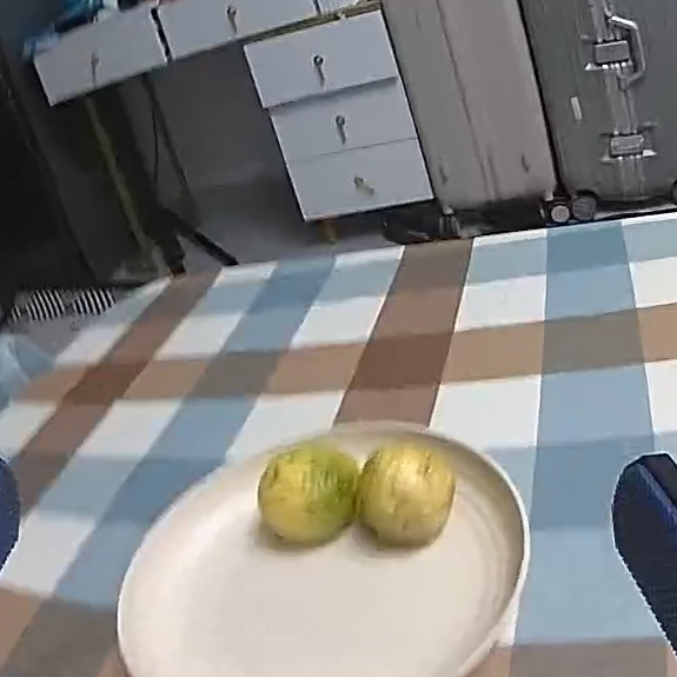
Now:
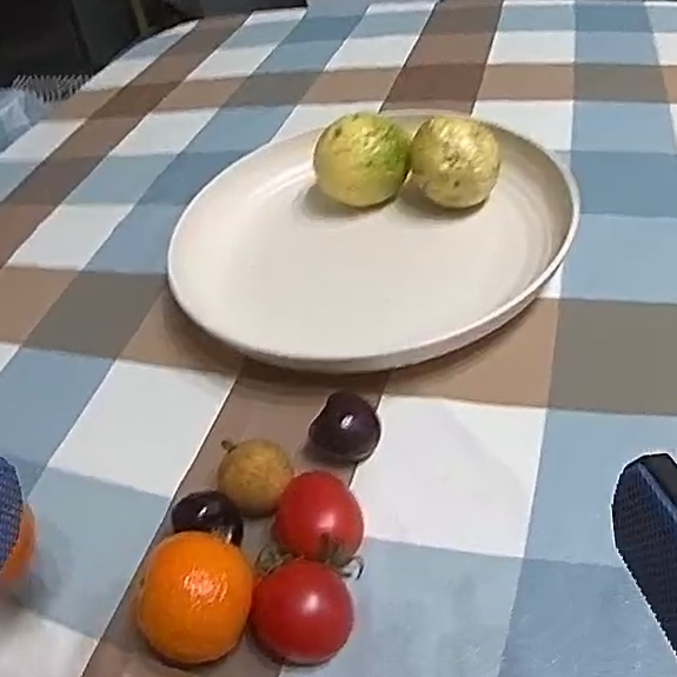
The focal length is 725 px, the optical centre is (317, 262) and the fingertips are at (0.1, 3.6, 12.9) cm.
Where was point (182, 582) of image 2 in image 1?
out of view
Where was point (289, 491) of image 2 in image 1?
out of view
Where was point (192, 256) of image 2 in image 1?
[139, 611]
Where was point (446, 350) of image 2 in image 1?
out of view
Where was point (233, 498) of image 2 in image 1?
out of view
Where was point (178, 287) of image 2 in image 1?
[125, 649]
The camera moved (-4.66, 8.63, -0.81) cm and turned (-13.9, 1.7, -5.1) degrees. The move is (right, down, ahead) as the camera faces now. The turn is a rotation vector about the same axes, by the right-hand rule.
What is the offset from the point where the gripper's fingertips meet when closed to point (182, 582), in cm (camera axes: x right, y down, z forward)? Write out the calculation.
Match in image 1: out of view, so can't triangulate
Depth ≈ 20.6 cm
Right of the camera ≈ -4.2 cm
Down from the camera ≈ 9.9 cm
Offset = (right, down, depth) - fingertips = (-4.2, 9.9, 20.6) - (0.1, 3.6, 12.9) = (-4.3, 6.3, 7.7) cm
Between the fingers? no
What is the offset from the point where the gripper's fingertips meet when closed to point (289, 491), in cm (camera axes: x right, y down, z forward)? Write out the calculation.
Match in image 1: out of view, so can't triangulate
Depth ≈ 24.1 cm
Right of the camera ≈ -1.0 cm
Down from the camera ≈ 7.9 cm
Offset = (right, down, depth) - fingertips = (-1.0, 7.9, 24.1) - (0.1, 3.6, 12.9) = (-1.1, 4.3, 11.2) cm
Between the fingers? no
